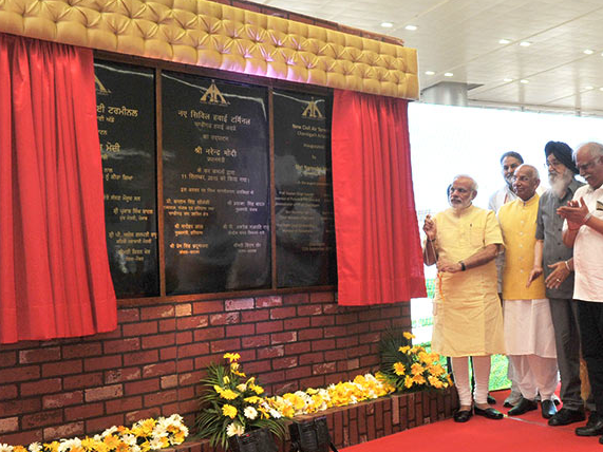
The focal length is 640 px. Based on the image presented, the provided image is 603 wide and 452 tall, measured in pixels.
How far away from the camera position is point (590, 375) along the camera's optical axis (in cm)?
397

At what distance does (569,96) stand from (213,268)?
11406mm

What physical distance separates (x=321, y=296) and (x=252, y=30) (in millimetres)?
1771

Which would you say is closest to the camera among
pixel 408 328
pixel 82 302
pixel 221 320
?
pixel 82 302

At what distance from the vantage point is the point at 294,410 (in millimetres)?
3864

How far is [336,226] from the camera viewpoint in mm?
4301

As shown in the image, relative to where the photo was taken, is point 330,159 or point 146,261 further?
point 330,159

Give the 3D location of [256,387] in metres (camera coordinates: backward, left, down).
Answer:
(-3.63, 0.26, 0.91)

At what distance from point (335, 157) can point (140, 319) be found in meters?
1.70

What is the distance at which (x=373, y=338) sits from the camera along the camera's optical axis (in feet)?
15.1

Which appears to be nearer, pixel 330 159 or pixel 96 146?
pixel 96 146

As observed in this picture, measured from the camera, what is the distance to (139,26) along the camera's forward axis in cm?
347

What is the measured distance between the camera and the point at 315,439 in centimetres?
352

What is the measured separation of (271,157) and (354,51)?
0.99 metres

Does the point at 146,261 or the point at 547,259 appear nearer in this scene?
the point at 146,261

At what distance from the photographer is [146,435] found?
3.35m

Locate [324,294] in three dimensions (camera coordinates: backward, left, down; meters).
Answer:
(-4.33, -0.16, 0.46)

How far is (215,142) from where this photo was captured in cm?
385

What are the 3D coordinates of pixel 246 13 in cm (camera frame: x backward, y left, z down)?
(-389, 33, -130)

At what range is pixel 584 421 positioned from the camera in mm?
4288

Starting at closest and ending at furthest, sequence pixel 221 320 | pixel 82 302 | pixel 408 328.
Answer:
pixel 82 302 → pixel 221 320 → pixel 408 328

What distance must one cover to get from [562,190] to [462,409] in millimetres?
1659

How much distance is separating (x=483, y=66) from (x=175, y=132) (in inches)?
330
